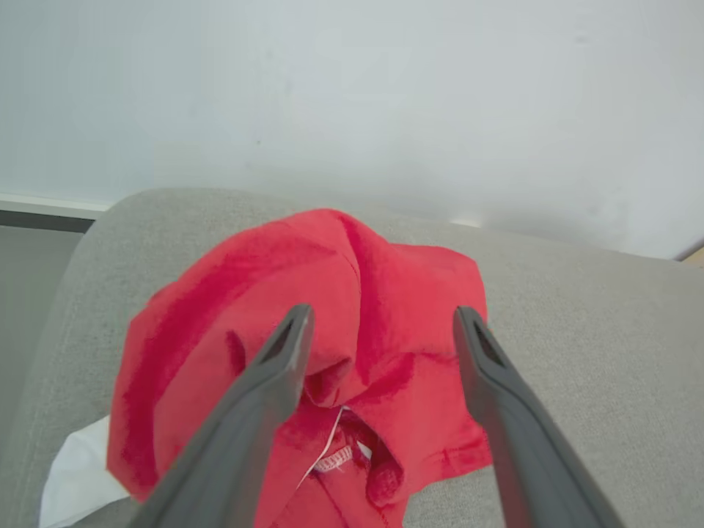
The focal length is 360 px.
[INFO] farther from lens, the point at (4, 99) or the point at (90, 194): point at (90, 194)
[INFO] depth order the point at (686, 105) vs the point at (27, 239) - farther: point at (27, 239)
[INFO] the point at (16, 59) depth estimate (centimeters): 44.5
[INFO] straight-line distance the point at (16, 59) to the point at (27, 239) (centimeters): 32.7
[INFO] depth to the point at (433, 100) (centimeters): 49.6
[INFO] the point at (686, 105)–the point at (4, 99) distance (centimeters): 93.2
